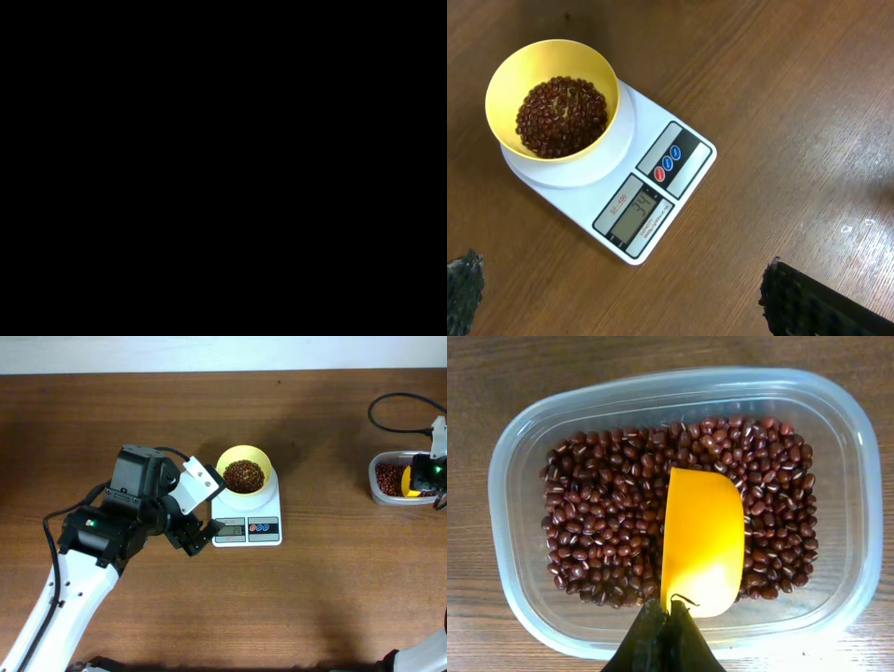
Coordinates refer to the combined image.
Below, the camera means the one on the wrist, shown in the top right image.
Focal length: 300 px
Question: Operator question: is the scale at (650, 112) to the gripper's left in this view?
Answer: No.

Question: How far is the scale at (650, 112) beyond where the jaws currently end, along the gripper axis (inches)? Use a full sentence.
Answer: Ignoring sideways offset, the scale at (650, 112) is ahead of the fingertips along the approach axis by 10.0 in.

